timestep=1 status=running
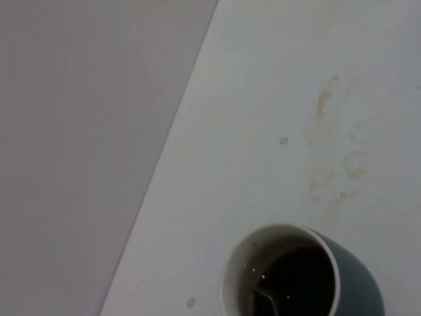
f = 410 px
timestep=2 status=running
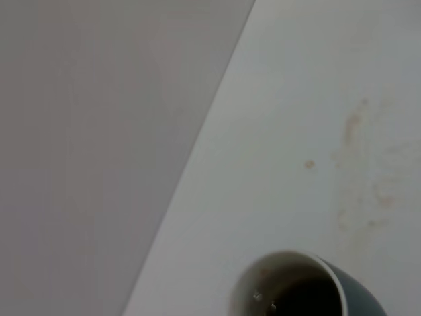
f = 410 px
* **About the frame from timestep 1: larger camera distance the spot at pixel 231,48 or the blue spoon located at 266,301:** The spot at pixel 231,48
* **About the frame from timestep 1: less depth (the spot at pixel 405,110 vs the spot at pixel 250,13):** The spot at pixel 405,110
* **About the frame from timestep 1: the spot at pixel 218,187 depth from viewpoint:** 0.437 meters
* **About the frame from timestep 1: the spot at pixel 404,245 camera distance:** 0.305 meters
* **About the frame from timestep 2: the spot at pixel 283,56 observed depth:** 0.527 meters
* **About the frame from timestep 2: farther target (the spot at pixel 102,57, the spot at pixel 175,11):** The spot at pixel 175,11
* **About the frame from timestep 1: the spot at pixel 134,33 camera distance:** 0.483 meters
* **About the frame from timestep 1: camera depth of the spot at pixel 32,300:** 0.382 meters
